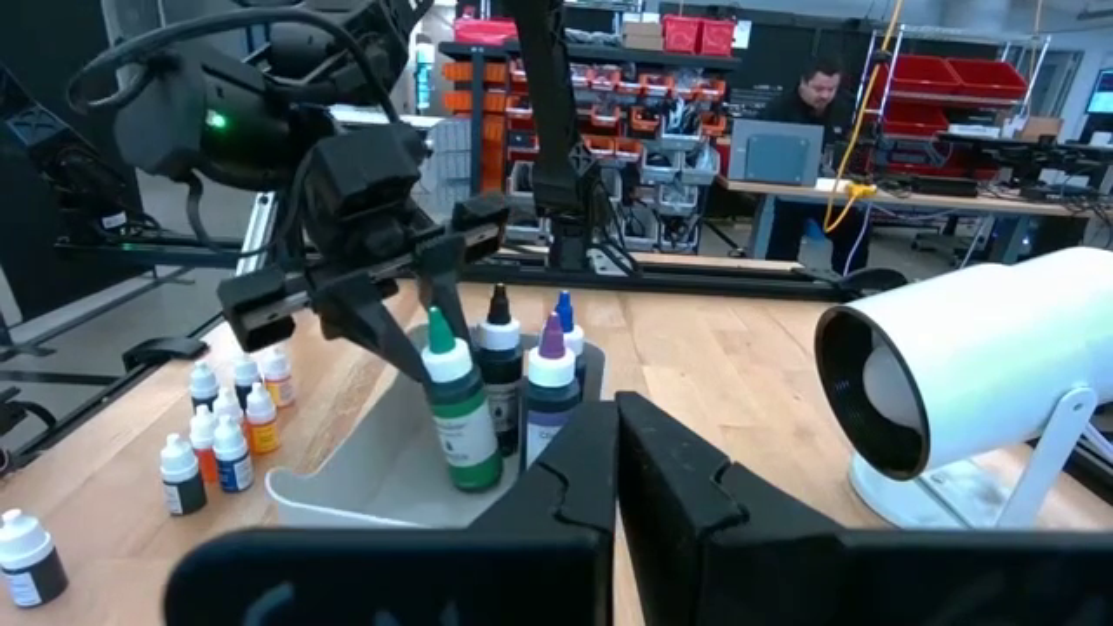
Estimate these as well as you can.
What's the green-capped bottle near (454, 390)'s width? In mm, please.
30 mm
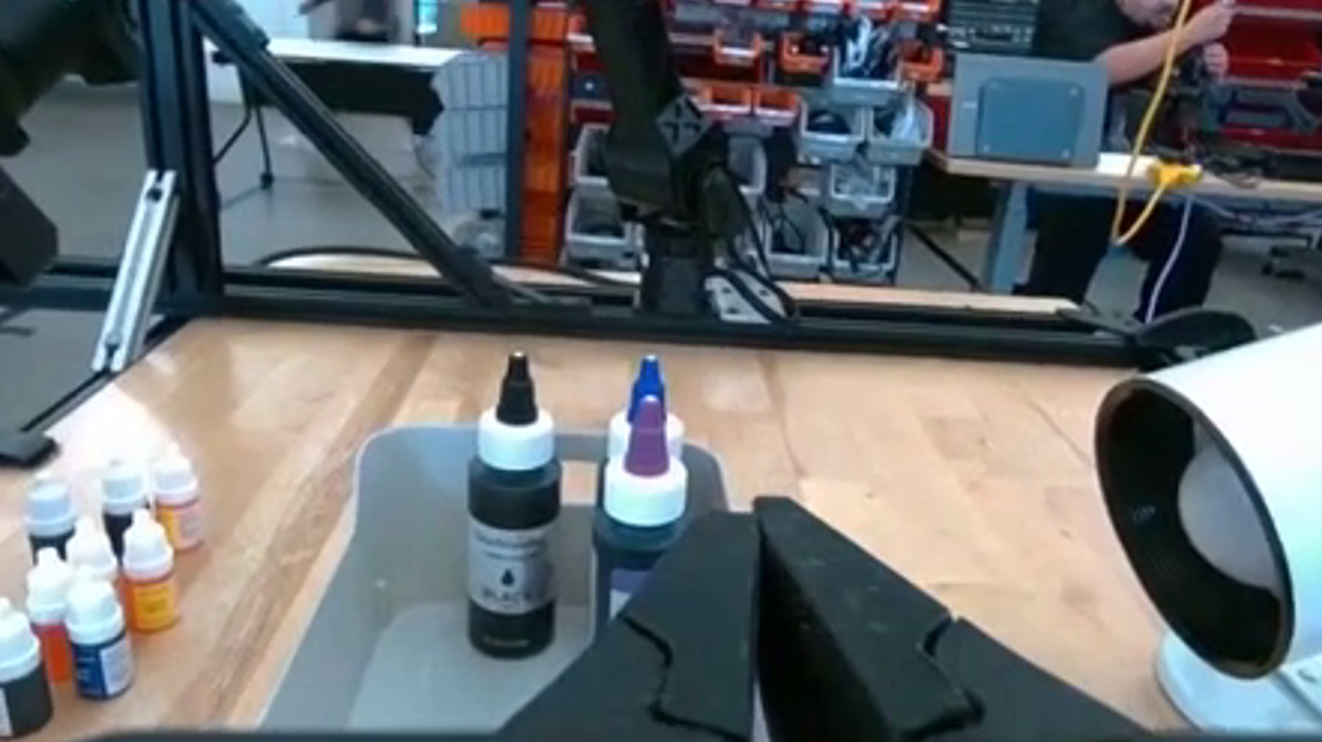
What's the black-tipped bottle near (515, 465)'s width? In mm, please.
31 mm
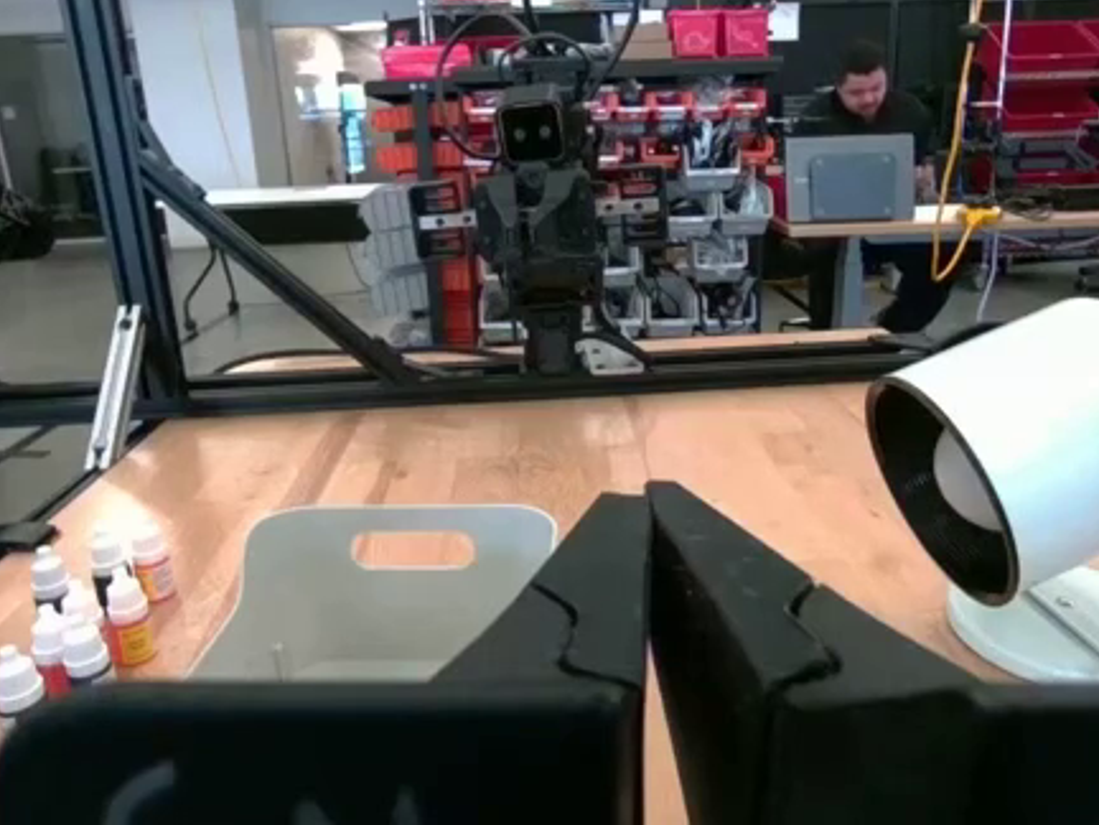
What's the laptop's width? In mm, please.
213 mm
